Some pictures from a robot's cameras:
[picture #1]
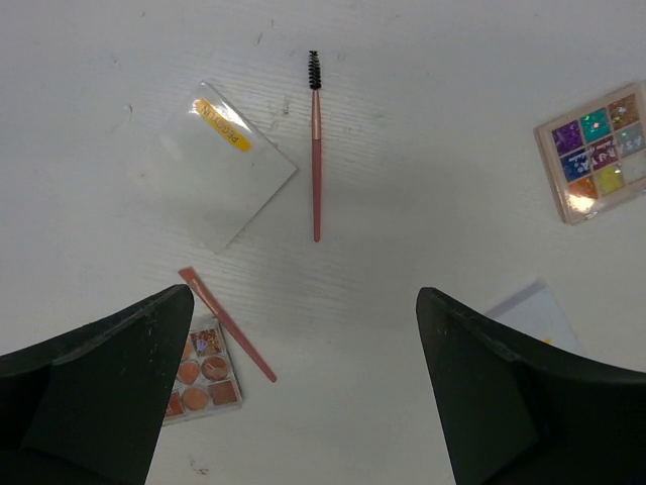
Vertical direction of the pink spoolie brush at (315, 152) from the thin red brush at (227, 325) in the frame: up
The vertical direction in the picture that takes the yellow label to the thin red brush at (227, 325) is down.
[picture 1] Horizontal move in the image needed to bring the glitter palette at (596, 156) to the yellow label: left.
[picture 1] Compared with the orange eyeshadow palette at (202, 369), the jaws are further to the right in the image.
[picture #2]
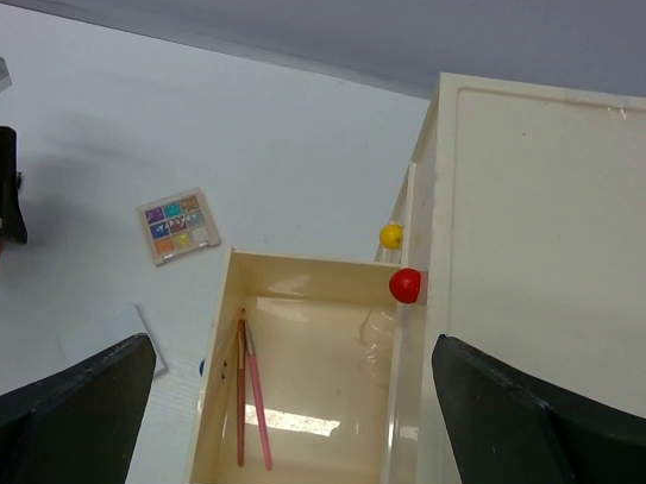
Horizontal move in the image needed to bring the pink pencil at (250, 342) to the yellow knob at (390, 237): right.
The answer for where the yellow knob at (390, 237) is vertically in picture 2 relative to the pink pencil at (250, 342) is up.
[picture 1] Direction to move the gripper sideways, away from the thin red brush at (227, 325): right.
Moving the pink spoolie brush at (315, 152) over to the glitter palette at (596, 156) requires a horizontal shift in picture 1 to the right.
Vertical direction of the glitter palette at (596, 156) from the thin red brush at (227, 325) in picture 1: up
